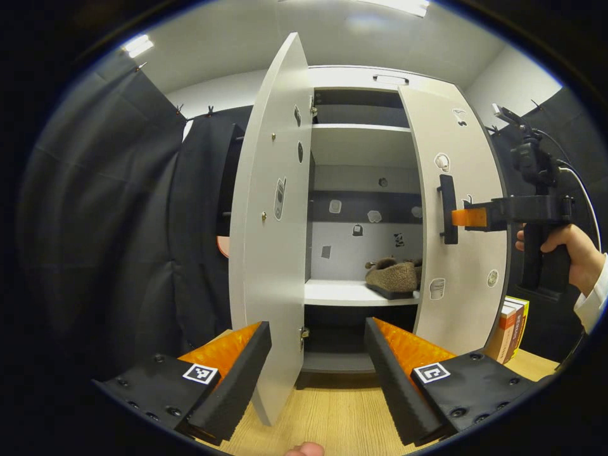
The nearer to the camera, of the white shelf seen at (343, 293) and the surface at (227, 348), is the surface at (227, 348).
